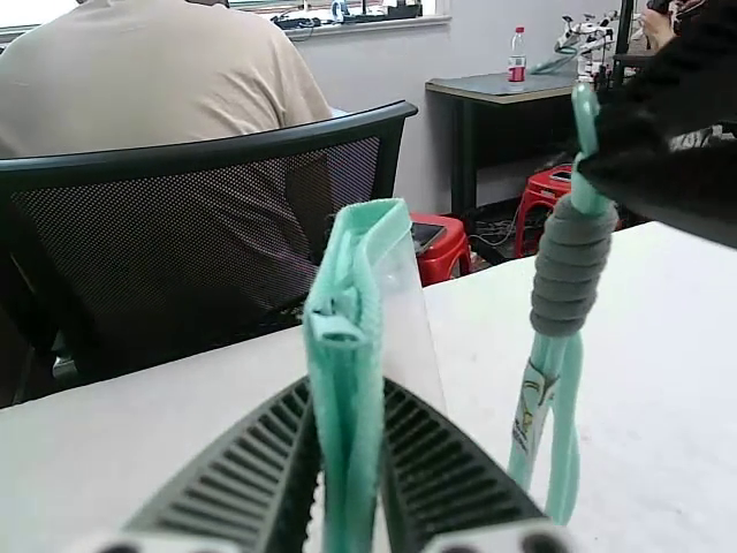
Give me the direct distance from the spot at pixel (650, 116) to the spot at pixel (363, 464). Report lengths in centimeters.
8.7
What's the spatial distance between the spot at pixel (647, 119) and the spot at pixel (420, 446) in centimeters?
7.6
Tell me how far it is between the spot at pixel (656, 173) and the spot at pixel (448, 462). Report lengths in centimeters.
6.6
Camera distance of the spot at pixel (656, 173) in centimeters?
9.6
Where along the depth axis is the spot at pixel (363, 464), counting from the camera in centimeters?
10.7
